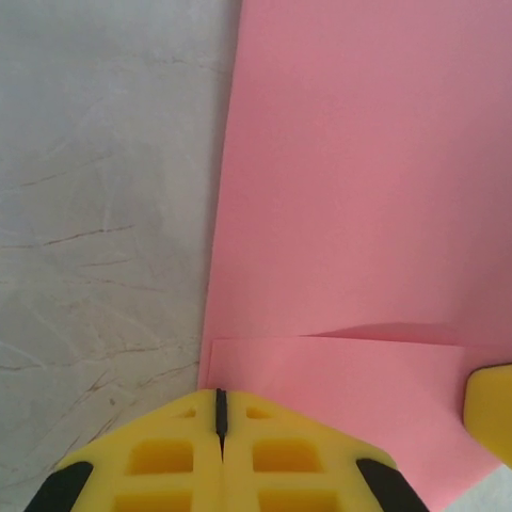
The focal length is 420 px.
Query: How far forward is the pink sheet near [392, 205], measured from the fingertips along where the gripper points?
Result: 2.8 cm
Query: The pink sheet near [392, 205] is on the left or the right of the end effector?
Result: Right
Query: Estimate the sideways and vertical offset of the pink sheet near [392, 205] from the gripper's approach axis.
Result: Right: 4.1 cm and up: 3.9 cm
